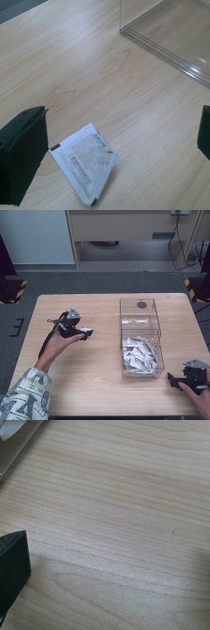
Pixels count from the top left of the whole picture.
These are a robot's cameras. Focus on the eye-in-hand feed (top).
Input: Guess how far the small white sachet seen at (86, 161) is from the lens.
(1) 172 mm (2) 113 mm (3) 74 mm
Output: 1
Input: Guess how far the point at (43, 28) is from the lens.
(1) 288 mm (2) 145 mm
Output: 1
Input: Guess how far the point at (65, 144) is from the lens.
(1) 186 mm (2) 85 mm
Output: 1
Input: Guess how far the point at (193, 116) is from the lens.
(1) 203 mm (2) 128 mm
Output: 1
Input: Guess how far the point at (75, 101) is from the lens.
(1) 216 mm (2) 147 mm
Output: 1
